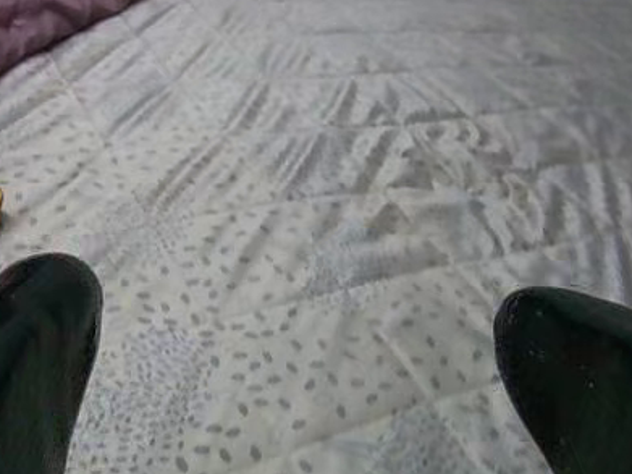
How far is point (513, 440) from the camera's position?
0.384 meters

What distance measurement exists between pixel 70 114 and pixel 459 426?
38.5 centimetres

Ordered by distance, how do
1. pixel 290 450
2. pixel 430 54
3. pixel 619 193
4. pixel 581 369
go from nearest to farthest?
1. pixel 581 369
2. pixel 290 450
3. pixel 619 193
4. pixel 430 54

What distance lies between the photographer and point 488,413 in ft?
1.300

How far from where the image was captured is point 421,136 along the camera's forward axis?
64.0 centimetres

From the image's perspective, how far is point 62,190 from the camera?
45.9cm

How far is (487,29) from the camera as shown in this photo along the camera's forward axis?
910 mm

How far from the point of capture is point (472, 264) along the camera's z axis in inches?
19.93

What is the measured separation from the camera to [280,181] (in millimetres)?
528

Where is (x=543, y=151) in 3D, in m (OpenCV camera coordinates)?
(0.226, -0.085, 0.679)

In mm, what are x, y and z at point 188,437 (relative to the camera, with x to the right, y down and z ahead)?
(-67, 104, 333)

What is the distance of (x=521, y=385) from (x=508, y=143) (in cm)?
60.9

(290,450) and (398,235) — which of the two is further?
(398,235)

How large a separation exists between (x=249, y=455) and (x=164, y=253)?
0.157 m

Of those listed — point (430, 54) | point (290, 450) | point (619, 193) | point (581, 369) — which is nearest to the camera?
point (581, 369)

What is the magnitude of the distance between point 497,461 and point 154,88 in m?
0.423

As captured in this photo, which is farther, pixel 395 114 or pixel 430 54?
pixel 430 54

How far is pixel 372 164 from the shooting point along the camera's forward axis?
22.86 inches

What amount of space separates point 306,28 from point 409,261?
0.397 m

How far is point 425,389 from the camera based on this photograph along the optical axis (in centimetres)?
39.8

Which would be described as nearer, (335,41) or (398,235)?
(398,235)

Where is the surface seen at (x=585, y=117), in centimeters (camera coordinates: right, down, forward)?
(30.1, -13.3, 76.8)

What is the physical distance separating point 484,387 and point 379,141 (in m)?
0.276
